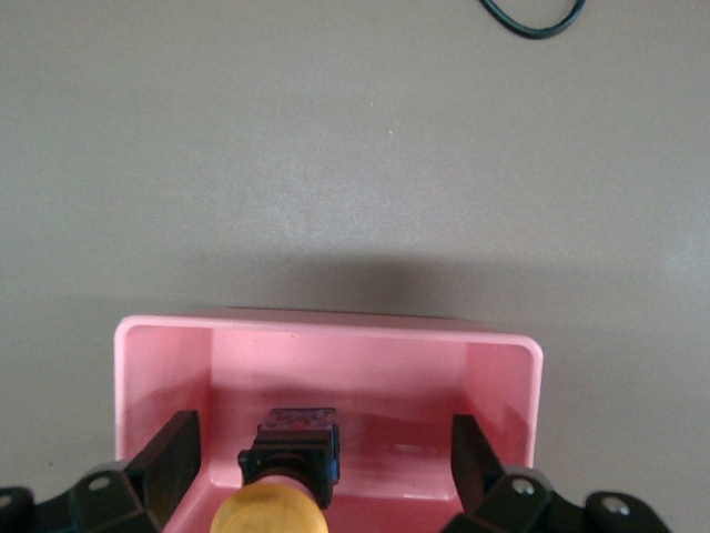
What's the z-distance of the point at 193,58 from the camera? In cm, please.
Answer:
20.8
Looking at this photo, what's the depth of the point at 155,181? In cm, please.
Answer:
21.2
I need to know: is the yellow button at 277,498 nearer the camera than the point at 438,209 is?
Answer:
yes
